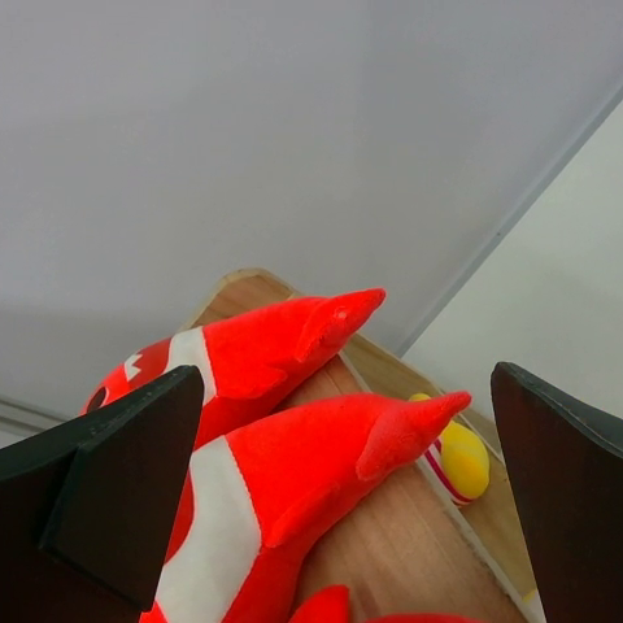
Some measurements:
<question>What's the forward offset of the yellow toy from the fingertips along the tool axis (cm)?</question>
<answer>10.3 cm.</answer>
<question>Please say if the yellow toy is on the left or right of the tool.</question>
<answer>Right, that's it.</answer>
